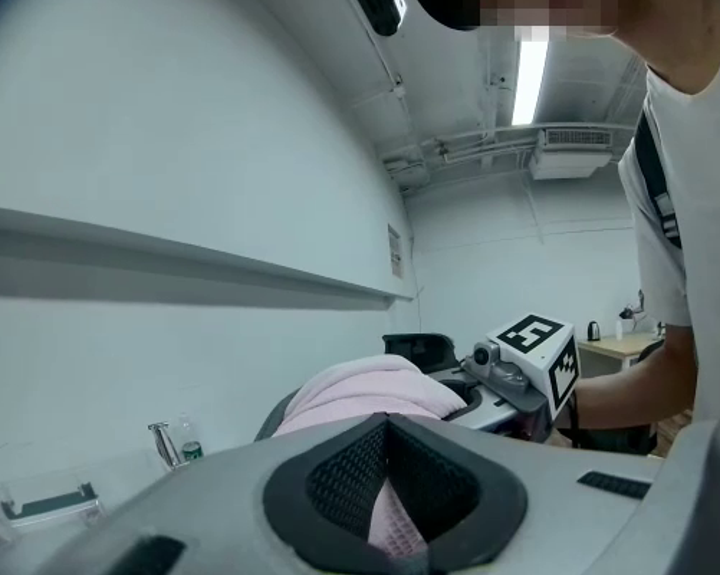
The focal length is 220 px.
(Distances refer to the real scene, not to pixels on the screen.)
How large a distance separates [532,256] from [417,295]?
1509 mm

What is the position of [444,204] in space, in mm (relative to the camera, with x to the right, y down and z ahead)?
(1072, -1092, 2639)

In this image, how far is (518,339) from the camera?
0.17 meters

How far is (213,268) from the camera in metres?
0.75

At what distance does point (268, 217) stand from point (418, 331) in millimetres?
2241

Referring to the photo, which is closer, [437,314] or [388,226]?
[388,226]

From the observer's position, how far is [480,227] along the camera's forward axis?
243.6cm

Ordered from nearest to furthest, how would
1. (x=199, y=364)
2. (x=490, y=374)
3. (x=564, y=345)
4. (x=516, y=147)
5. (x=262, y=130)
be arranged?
(x=564, y=345) → (x=490, y=374) → (x=199, y=364) → (x=262, y=130) → (x=516, y=147)

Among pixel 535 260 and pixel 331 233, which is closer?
pixel 331 233

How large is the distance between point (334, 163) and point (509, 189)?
227.1 cm

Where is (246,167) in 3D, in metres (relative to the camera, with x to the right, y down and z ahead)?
(-0.443, -0.470, 0.770)

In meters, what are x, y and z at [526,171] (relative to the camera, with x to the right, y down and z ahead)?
(2.055, -1.541, 2.181)

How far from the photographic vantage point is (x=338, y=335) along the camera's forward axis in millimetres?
1377

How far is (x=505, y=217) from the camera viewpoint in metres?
2.31

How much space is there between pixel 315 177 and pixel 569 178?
122.47 inches

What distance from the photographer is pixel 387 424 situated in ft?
0.30

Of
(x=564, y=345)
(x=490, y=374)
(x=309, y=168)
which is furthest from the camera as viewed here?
(x=309, y=168)

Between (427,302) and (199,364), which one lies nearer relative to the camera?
(199,364)

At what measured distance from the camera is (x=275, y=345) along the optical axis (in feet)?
3.11

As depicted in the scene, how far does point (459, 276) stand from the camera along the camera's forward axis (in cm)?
250.8

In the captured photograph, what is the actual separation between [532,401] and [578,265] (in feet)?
10.01

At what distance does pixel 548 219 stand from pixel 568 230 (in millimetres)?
295

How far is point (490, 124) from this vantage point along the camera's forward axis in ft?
5.71
